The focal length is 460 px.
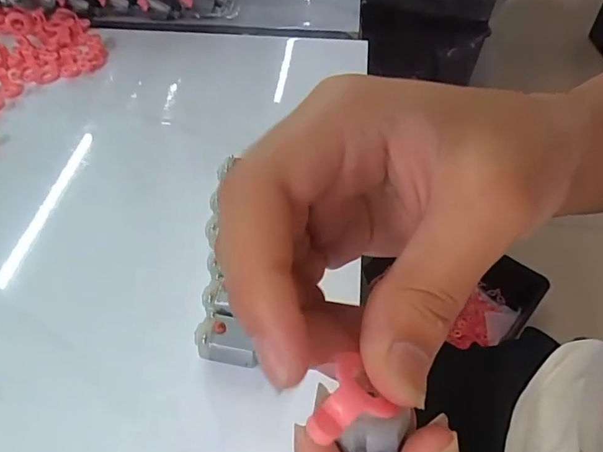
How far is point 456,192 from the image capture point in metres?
0.112

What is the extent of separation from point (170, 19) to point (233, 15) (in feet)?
0.189

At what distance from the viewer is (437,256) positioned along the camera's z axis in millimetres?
110

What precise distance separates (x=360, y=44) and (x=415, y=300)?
32.4 cm

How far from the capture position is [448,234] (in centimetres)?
11.1

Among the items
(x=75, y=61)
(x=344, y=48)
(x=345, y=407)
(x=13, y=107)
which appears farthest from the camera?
(x=344, y=48)

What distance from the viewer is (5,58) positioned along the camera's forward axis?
347mm

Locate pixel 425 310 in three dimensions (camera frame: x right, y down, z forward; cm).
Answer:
(2.9, 2.0, 10.7)

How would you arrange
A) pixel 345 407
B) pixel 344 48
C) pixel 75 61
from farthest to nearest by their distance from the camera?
pixel 344 48
pixel 75 61
pixel 345 407

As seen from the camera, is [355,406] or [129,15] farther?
[129,15]

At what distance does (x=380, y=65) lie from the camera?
1.519 m

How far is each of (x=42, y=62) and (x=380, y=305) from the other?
35.2 centimetres

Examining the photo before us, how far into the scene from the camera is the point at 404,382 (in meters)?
0.098

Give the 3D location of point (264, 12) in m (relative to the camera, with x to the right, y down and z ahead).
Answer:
(-0.034, -0.196, 0.428)

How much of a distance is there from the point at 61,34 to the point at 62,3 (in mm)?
49

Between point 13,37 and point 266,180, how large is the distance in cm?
38.5

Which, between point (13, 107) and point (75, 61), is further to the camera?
point (75, 61)

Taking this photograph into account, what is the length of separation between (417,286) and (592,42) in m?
2.480

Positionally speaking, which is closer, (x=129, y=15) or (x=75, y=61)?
(x=75, y=61)

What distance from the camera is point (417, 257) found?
112 mm

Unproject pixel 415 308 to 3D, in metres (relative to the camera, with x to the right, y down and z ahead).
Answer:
(0.027, 0.019, 0.106)

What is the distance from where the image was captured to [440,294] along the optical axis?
10.7 centimetres

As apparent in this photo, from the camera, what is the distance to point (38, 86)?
0.332 meters
